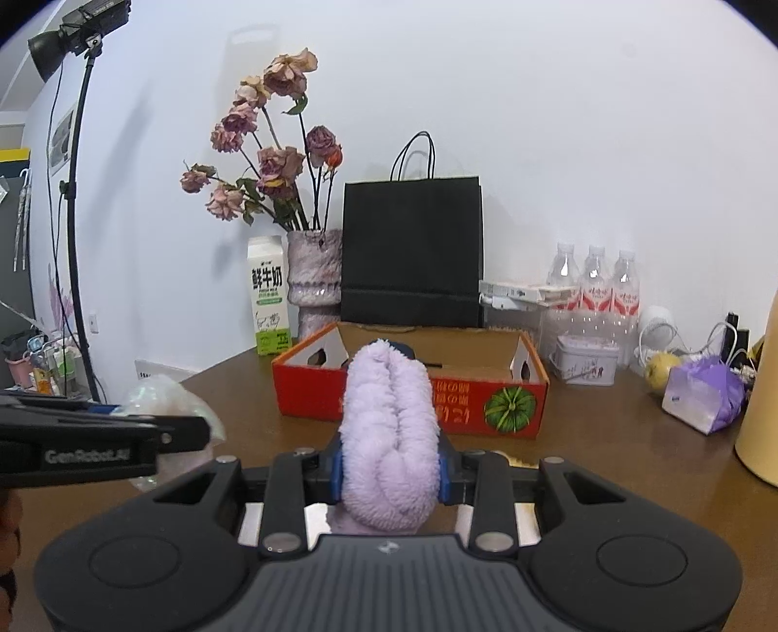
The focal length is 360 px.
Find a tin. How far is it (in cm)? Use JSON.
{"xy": [586, 359], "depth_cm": 52.4}
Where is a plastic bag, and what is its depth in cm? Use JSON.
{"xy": [165, 403], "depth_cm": 15.8}
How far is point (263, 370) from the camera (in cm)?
61.3
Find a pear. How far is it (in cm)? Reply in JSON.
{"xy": [661, 367], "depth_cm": 44.8}
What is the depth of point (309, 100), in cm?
67.9
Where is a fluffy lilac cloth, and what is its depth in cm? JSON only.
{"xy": [387, 432], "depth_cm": 11.0}
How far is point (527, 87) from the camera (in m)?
0.535
